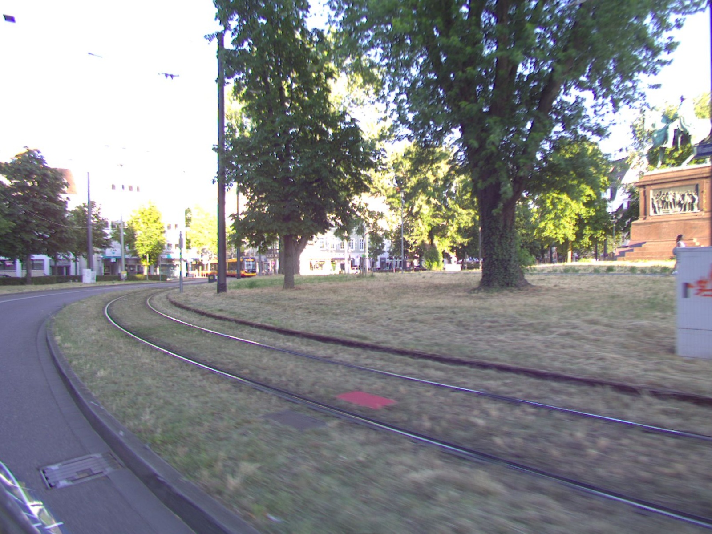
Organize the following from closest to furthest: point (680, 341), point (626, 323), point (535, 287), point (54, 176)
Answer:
point (680, 341) < point (626, 323) < point (535, 287) < point (54, 176)

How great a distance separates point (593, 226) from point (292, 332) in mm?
47398

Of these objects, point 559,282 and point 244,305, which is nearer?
point 244,305

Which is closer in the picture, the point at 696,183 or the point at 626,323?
the point at 626,323

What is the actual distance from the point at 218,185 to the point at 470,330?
1540 cm

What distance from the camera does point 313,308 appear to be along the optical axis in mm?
12094

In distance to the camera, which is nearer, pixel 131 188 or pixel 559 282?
pixel 559 282

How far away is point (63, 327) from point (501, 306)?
1065cm

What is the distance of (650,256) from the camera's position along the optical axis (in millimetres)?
27296

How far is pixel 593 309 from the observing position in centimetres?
888

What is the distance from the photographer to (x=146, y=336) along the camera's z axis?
9711mm

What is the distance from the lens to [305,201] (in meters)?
17.7

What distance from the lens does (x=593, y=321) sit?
730 centimetres

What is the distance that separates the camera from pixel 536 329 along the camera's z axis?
7.10 meters

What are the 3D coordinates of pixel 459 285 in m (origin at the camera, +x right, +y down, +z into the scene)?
(4.08, 0.71, 17.42)

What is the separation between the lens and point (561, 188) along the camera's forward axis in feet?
41.0

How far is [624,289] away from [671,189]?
68.9 ft

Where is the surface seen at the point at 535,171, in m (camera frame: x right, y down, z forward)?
(4.66, -2.42, 11.36)

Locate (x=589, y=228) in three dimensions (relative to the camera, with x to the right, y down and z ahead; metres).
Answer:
(25.39, -4.09, 47.46)

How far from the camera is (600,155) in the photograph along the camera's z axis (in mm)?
10201

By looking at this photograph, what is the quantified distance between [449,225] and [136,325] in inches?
2076

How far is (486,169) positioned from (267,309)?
24.3 ft

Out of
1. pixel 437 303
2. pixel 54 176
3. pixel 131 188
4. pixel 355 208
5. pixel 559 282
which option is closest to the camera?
pixel 437 303
